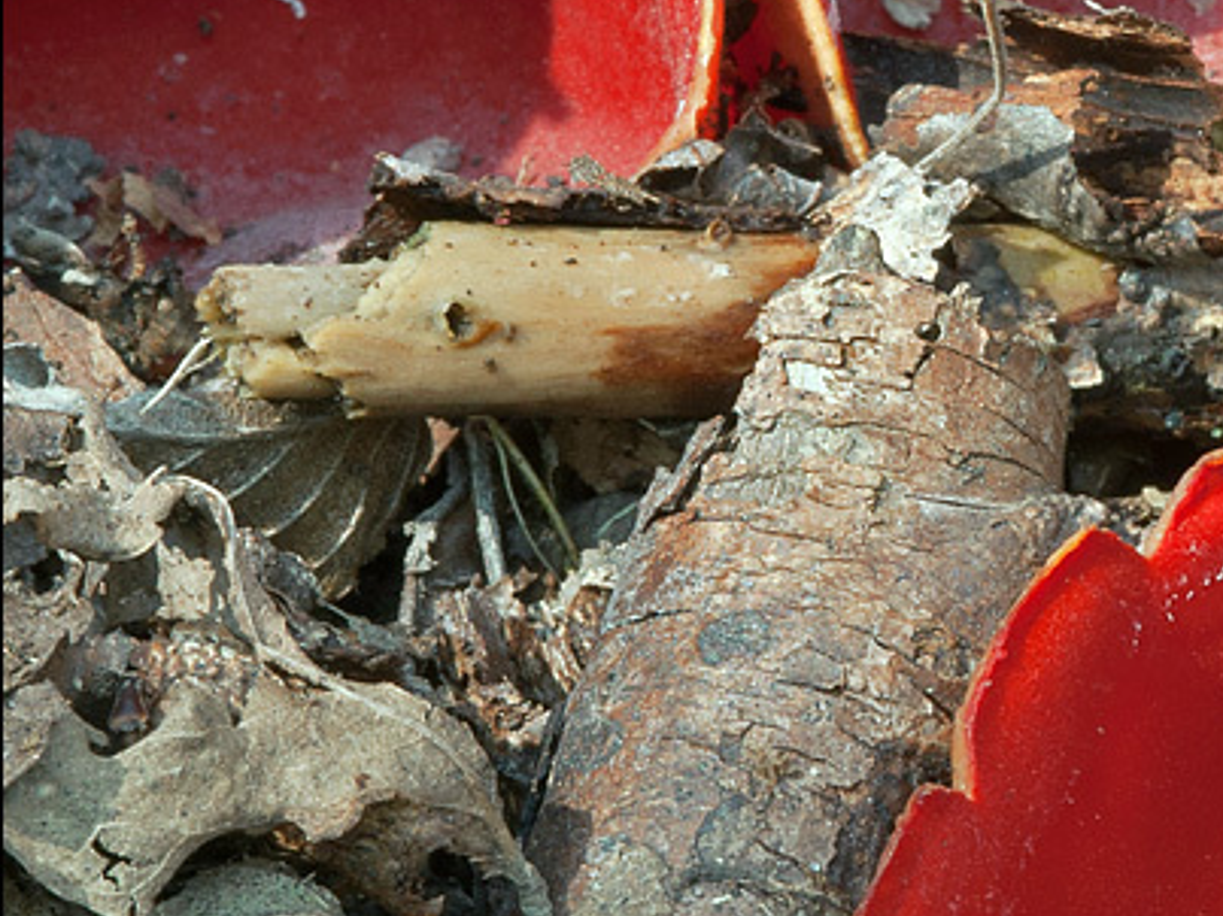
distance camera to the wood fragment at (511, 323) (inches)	6
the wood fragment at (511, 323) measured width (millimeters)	7
